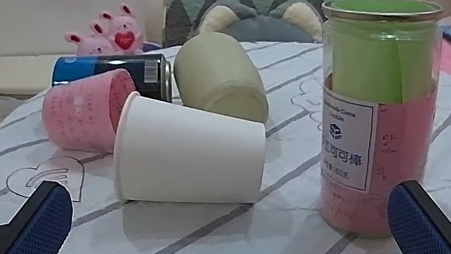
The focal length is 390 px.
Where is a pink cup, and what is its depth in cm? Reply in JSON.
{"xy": [84, 109], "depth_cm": 28.6}
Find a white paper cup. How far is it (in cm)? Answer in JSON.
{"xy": [189, 158], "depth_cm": 22.0}
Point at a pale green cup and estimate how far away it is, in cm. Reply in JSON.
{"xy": [220, 81], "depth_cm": 31.3}
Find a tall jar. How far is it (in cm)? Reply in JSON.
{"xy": [378, 112], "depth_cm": 18.5}
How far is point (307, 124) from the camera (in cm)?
35.5
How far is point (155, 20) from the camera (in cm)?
126.2
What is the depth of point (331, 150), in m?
0.21
